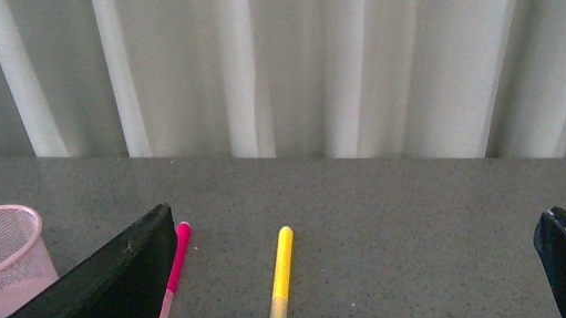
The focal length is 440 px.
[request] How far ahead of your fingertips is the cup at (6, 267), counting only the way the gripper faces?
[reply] 15.8 centimeters.
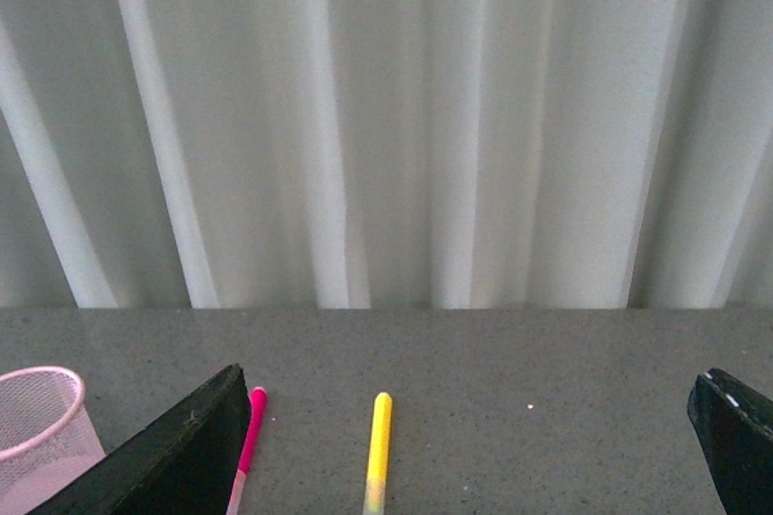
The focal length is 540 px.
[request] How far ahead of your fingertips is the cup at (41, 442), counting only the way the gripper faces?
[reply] 15.8 centimeters.
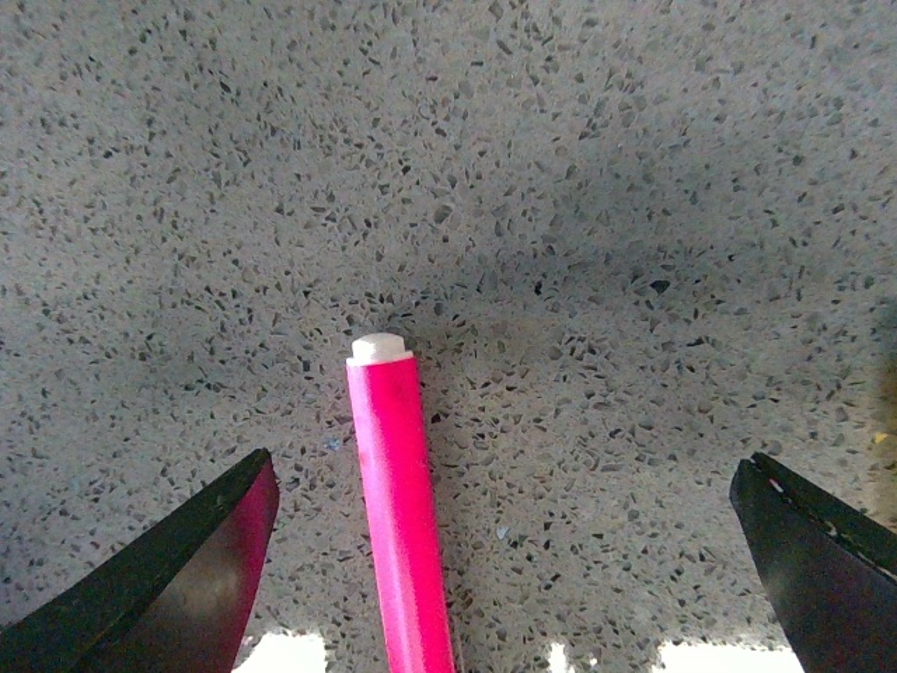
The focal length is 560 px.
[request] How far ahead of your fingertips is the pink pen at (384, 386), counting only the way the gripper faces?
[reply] 2.1 centimeters.
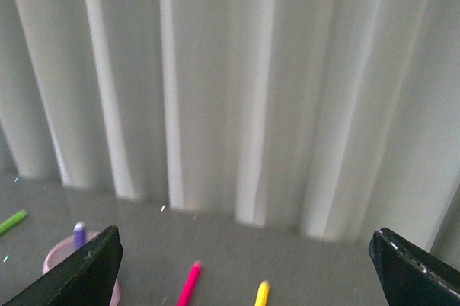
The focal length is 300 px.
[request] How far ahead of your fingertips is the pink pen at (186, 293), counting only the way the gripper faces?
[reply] 24.3 centimeters.
